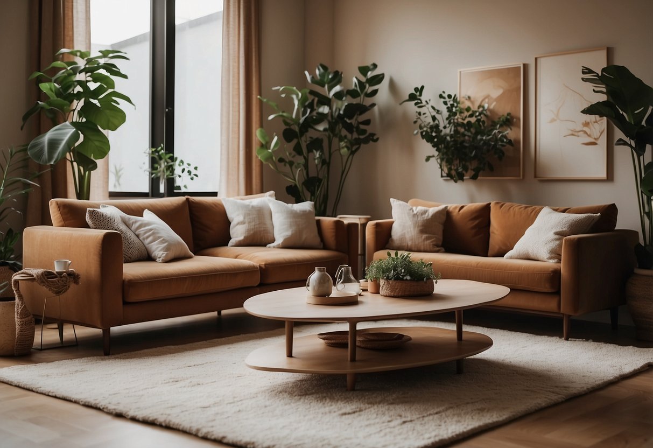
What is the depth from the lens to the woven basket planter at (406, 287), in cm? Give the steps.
Edges: (379, 288), (434, 288)
Real size across the line of sight ≈ 27.3 cm
Apparent size = 434 - 379 = 55 px
Focal length ≈ 710 px
Distance from the camera = focal length × real size / apparent size = 710 × 27.3 / 55 = 352.4 cm
